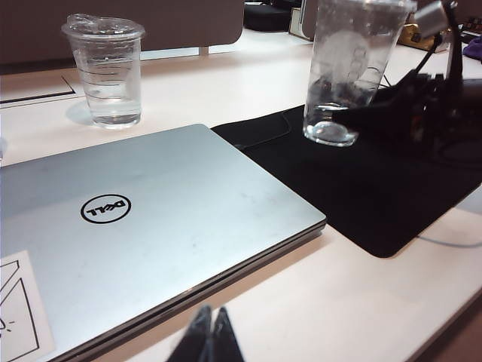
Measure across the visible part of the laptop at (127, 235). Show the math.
Actual size ≈ 22.4 cm
Endpoints: (31, 268), (282, 184)
Apparent size = √((282 − 31)² + (268 − 184)²) = 265 px
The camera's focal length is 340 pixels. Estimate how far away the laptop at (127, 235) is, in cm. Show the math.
Distance = focal length × actual size ÷ apparent size = 340 × 22.4 ÷ 265 = 28.7 cm
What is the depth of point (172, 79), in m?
0.65
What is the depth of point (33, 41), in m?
0.60
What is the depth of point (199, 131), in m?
0.44
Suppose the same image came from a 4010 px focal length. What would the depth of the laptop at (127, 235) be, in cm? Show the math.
Distance = focal length × actual size ÷ apparent size = 4010 × 22.4 ÷ 265 = 339.0 cm
